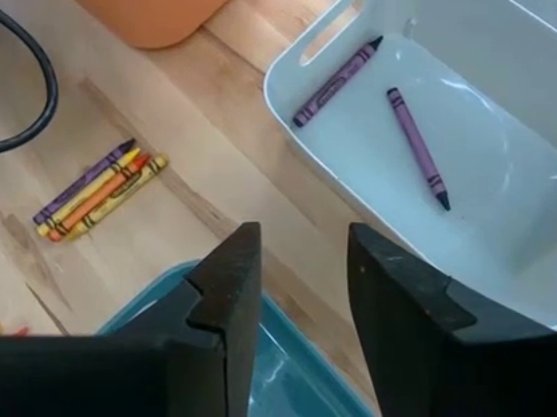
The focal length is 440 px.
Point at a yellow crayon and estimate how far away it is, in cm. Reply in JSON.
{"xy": [156, 165], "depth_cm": 31.5}
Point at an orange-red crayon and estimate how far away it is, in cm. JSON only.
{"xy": [64, 227], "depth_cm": 30.7}
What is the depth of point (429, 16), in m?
0.289
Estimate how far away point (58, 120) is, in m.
0.337
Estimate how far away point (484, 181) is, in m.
0.291
